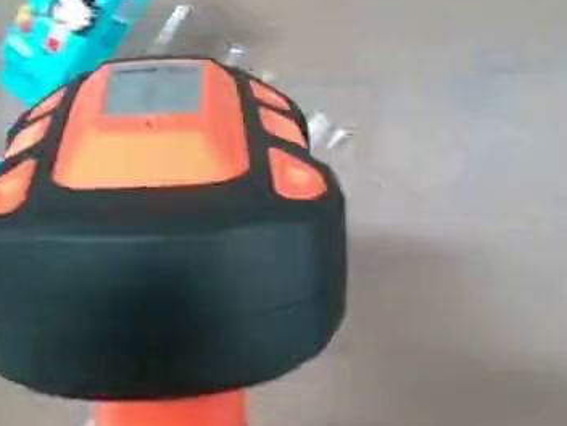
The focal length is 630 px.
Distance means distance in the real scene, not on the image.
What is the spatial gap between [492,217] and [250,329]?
0.335m

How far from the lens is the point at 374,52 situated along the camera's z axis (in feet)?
1.360

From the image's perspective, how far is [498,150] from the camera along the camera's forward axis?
388 mm

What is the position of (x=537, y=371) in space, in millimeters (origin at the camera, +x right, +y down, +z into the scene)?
(150, 94, 373)

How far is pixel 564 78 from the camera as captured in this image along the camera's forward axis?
38.0 cm

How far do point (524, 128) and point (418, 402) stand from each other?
0.582ft

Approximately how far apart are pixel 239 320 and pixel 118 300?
1.5cm

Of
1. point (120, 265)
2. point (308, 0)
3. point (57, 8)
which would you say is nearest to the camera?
point (120, 265)

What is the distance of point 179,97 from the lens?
0.340 ft

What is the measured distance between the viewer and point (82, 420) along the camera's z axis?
0.467 metres

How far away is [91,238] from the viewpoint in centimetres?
7.2

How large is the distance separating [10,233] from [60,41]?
0.959ft

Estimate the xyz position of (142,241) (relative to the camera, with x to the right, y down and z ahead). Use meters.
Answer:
(-0.017, 0.003, 0.072)

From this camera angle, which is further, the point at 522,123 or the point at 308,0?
the point at 308,0

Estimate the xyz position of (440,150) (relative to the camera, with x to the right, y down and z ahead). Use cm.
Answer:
(9.5, -3.7, 39.8)

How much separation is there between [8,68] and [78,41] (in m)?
0.054

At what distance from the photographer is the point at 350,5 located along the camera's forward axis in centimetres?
42.1

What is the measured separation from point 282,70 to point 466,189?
5.66 inches

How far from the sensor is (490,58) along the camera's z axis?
0.393 metres

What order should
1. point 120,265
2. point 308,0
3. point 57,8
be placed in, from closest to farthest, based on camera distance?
1. point 120,265
2. point 57,8
3. point 308,0

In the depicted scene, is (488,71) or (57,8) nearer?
(57,8)

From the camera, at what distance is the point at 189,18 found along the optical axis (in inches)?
17.94

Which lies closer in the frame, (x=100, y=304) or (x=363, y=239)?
(x=100, y=304)
